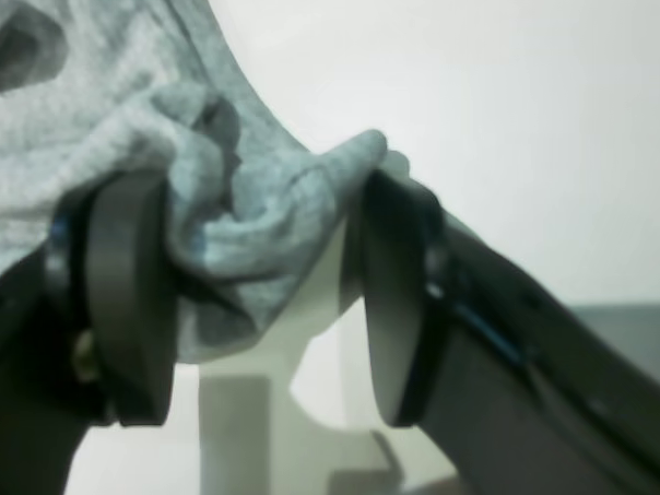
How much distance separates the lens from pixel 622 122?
12.3 cm

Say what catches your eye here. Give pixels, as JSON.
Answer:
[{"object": "shirt", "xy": [245, 207]}]

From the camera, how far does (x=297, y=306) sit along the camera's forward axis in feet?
0.47

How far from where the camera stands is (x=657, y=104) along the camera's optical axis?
121 mm

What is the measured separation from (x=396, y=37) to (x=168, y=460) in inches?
4.63

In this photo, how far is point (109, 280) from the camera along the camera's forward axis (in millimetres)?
80

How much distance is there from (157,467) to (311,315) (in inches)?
2.31

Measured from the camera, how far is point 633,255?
12.2 cm

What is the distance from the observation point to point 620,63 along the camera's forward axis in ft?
0.40

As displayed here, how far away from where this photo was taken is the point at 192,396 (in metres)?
0.15

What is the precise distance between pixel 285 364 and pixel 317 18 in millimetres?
82

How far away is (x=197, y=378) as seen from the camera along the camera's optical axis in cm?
15.0

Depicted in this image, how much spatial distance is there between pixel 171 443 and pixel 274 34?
0.10 m

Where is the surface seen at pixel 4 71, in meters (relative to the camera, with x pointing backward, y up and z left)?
(-0.133, 0.040, 0.074)

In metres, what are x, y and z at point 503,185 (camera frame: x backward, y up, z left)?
(-0.129, 0.013, -0.036)
